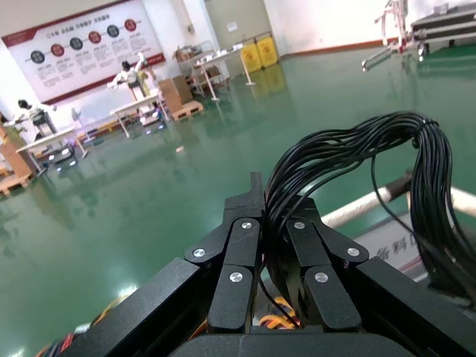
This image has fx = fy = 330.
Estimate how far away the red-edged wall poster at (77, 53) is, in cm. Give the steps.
Real size ≈ 381.6 cm
Edge pixels: (22, 70), (154, 30)
Size in the image = sqrt((154 - 22)^2 + (70 - 30)^2) = 138 px
Distance = focal length * real size / size in the image = 330 * 381.6 / 138 = 912.5 cm
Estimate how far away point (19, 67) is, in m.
8.535
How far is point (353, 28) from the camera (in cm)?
855.0
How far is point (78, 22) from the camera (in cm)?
902.3
